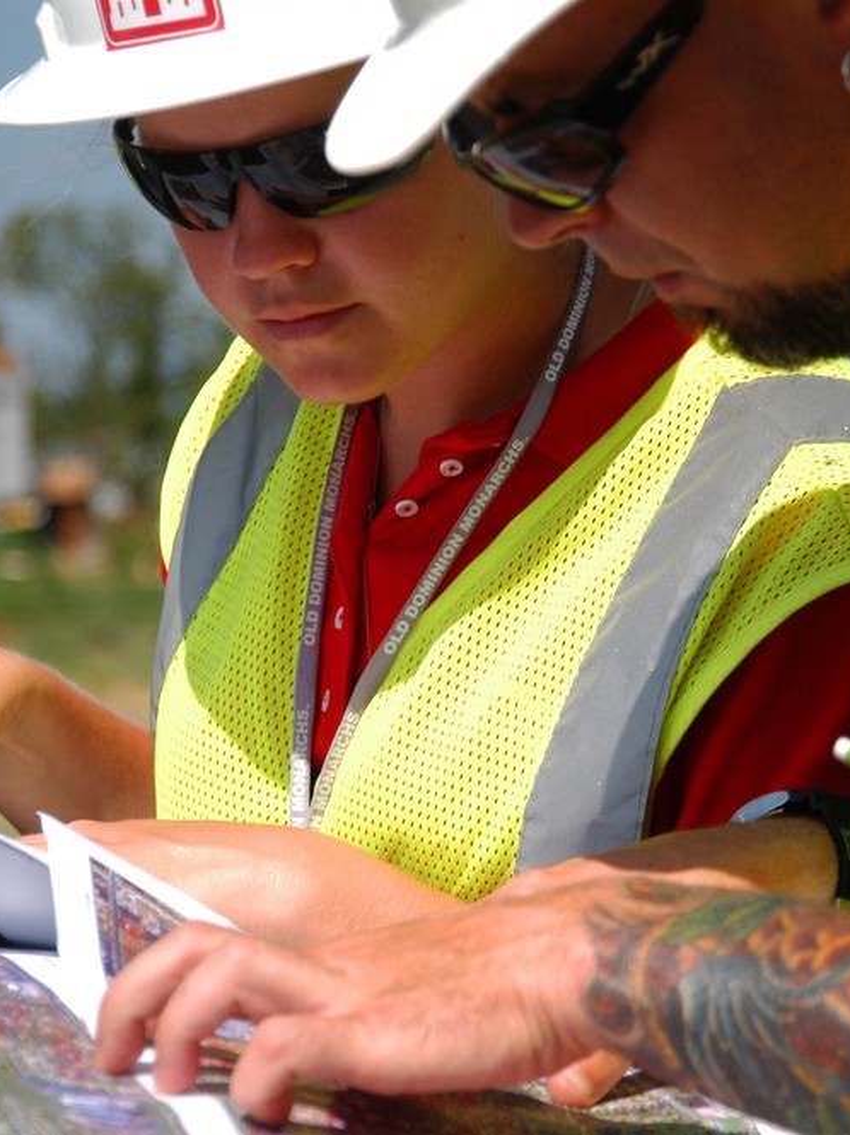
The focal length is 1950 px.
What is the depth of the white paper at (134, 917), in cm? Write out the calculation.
Opposite edges: (41, 817), (234, 928)
Actual span ≈ 19.3 cm
Span in pixels = √((234 − 41)² + (928 − 817)²) = 223 px
Depth = focal length × actual span ÷ span in pixels = 1950 × 19.3 ÷ 223 = 168.8 cm
